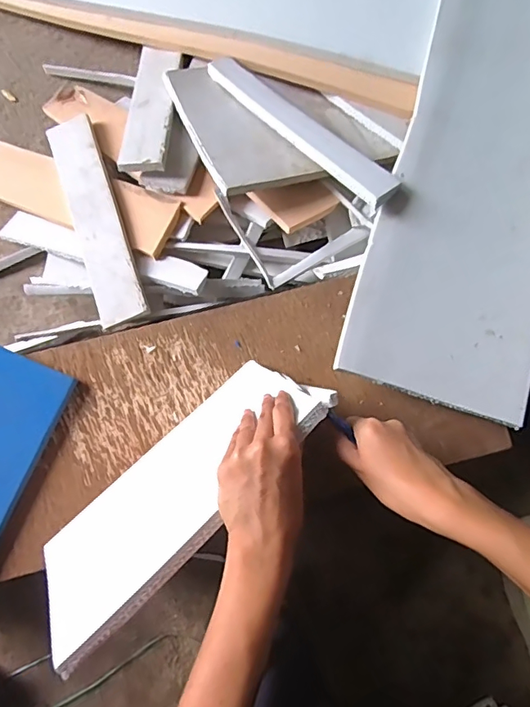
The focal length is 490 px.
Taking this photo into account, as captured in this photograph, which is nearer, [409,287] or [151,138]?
[409,287]

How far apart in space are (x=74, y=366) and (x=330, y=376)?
282 millimetres

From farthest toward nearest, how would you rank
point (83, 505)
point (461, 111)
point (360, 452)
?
point (461, 111)
point (83, 505)
point (360, 452)

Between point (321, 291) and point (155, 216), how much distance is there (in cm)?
21.9

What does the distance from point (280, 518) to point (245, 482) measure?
3.7 centimetres

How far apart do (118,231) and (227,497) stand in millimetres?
354

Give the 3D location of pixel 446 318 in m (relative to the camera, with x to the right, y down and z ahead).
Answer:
(0.193, -0.037, 0.523)

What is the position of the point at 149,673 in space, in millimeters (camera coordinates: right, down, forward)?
(-130, 360, 551)

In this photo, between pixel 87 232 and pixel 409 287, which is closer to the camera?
pixel 409 287

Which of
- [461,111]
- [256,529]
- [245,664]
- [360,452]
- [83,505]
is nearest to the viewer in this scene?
[245,664]

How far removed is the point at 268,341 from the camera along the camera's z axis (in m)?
0.545

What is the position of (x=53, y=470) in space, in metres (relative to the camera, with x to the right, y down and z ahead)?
(-0.226, 0.124, 0.523)

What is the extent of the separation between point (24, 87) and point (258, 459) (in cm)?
63.3

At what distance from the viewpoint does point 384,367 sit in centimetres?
50.1

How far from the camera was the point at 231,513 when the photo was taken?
372 millimetres

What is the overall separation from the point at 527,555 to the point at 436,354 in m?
0.238

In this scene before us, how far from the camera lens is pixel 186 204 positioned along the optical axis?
1.929 ft

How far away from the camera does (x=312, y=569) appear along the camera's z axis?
58.4 cm

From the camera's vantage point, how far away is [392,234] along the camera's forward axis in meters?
0.531

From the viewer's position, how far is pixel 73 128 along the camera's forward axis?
61.8 cm

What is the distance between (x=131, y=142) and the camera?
58.4 centimetres

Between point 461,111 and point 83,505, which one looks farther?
point 461,111

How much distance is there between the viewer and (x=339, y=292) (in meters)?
0.554
